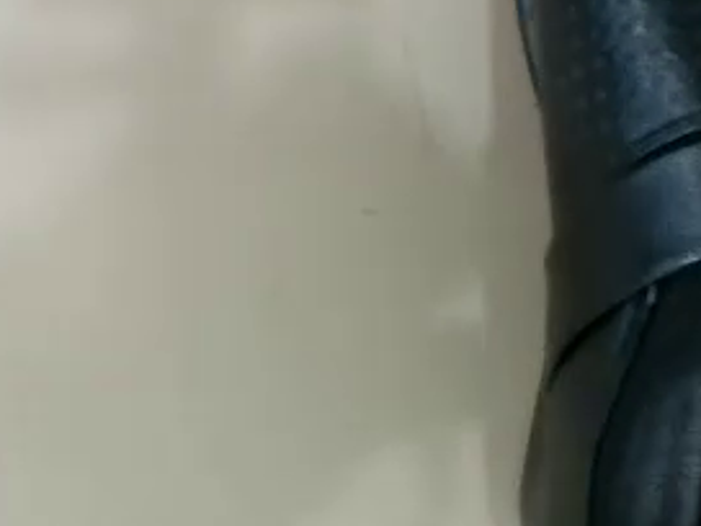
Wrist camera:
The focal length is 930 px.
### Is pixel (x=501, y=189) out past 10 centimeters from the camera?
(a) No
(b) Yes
b

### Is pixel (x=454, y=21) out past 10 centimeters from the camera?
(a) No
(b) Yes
b

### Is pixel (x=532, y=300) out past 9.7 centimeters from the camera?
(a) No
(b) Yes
b

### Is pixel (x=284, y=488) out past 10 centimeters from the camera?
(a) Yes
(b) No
a

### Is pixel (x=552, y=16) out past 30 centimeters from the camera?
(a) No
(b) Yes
a

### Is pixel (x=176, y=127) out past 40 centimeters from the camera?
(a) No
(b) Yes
a

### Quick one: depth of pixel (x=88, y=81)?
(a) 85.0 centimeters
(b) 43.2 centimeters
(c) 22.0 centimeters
c

